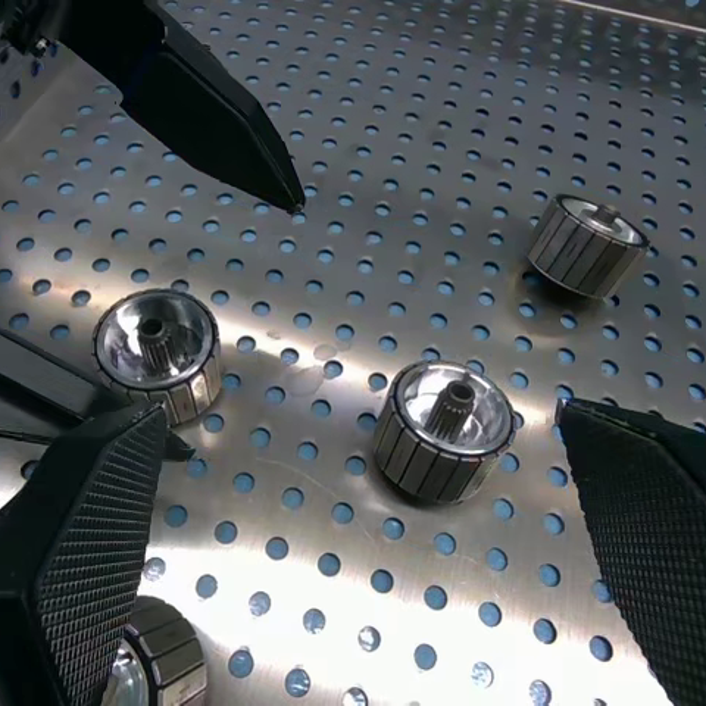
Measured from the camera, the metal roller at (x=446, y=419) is 16.7 centimeters away.
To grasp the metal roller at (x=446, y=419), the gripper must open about 3.5 centimeters.
